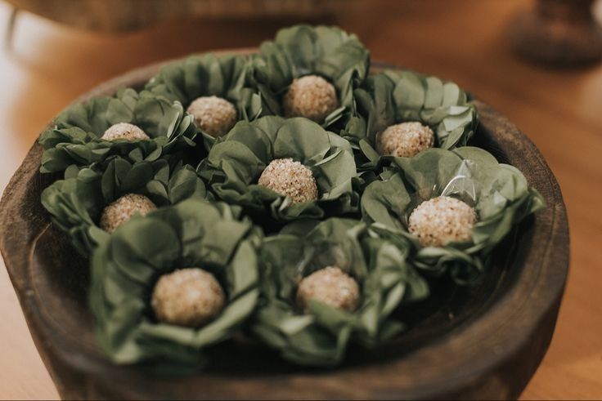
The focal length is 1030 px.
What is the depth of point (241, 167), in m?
0.436
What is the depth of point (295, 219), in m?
0.421
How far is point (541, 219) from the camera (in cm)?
41.8
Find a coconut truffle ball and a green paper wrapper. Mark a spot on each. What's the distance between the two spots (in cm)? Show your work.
Coconut truffle ball: pixel (187, 298), depth ≈ 37.5 cm
Green paper wrapper: pixel (460, 184), depth ≈ 43.3 cm
Offset across the image ≈ 11.6 cm
Depth offset = 43.3 − 37.5 = 5.8 cm
Total distance = √(offset across the image² + depth offset²) = √(11.6² + 5.8²) = 13.0 cm
